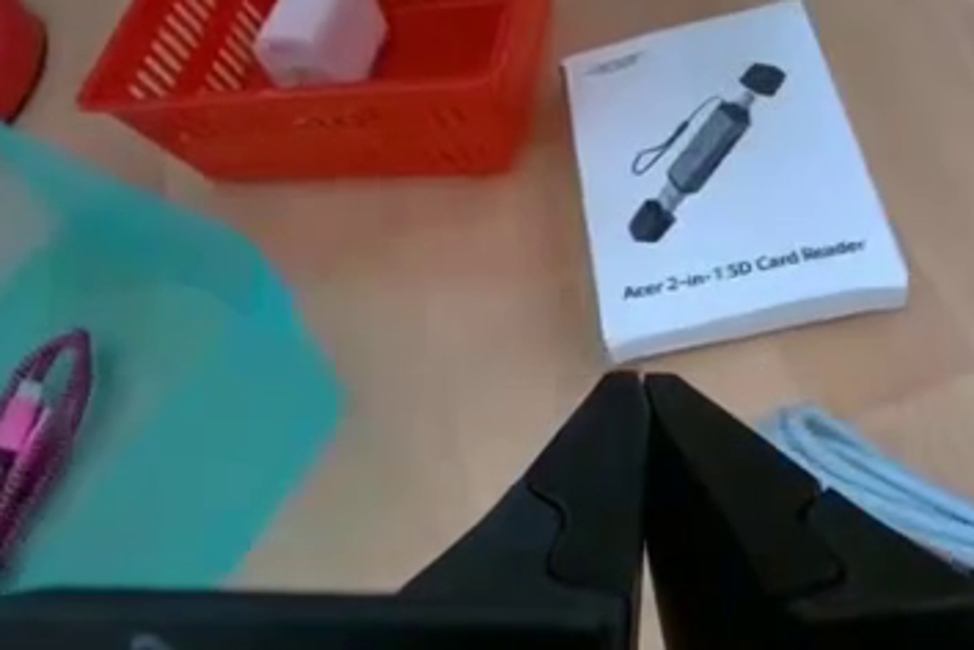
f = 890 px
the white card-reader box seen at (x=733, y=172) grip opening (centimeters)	8.3
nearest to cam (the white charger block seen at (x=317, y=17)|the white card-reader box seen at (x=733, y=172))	white card-reader box
